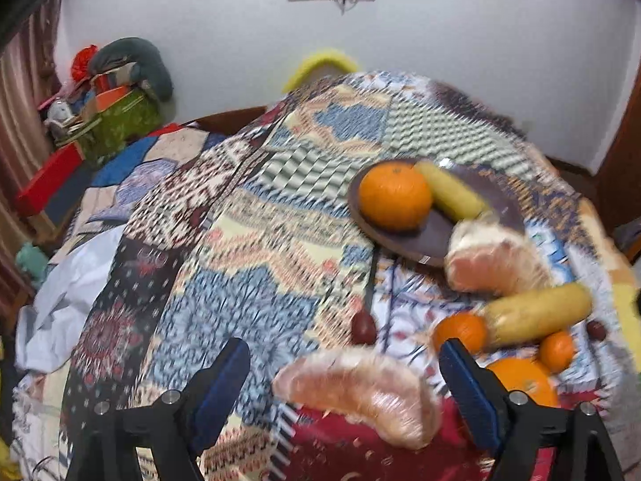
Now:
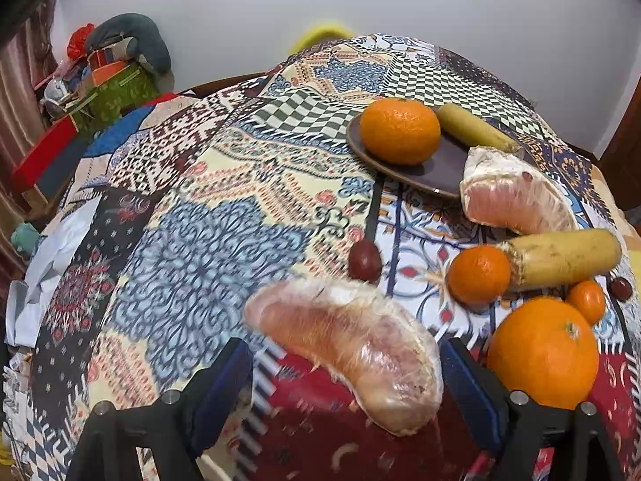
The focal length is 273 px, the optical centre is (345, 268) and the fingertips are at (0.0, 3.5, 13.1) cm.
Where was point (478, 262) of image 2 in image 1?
[457, 329]
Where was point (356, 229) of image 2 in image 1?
[356, 298]
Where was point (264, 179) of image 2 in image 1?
[274, 247]
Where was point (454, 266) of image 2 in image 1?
[438, 330]
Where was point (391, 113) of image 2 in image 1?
[386, 185]
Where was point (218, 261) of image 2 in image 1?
[242, 328]
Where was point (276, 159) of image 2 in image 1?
[284, 226]
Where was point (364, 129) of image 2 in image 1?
[362, 199]
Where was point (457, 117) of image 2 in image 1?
[446, 191]
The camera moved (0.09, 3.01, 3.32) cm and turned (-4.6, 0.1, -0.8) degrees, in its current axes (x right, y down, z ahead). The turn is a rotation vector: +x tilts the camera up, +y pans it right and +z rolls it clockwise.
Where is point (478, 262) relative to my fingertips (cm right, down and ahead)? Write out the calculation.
Match in image 1: (457, 329)
Lens distortion: too large to triangulate
Estimated depth: about 12.9 cm
Right of the camera: about 6.9 cm
Down from the camera: about -0.3 cm
From the fingertips = (right, down, depth) - fingertips = (6.9, -0.3, 12.9) - (0.0, 3.5, 13.1) = (6.9, -3.8, -0.2) cm
Would closing now pinch that exact spot? no
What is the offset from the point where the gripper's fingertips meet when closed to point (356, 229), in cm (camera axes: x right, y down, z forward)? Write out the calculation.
Match in image 1: (356, 298)
Lens distortion: small
With the camera's turn undone = (356, 298) rotated by (4.6, -0.1, 0.8) degrees = (355, 276)
Disparity in y = 276 - 229 = 47 px
Pixels from centre = 276 - 268 = 8 px
Depth = (focal length * move down - pixels from centre * move ahead) / disparity = (273 * 3.01 - 8 * 3.32) / 47 = (821.73 - 26.56) / 47 = 795.17 / 47 = 16.9 cm
Right of the camera = (x - centre x) * depth / focal length = (356 - 345) * 16.9 / 273 = 0.7 cm
Down from the camera = (y - centre y) * depth / focal length = (229 - 268) * 16.9 / 273 = -2.4 cm
From the fingertips = (right, down, depth) - fingertips = (0.7, -2.4, 16.9) - (0.0, 3.5, 13.1) = (0.7, -5.9, 3.8) cm
Would closing now pinch that exact spot? no
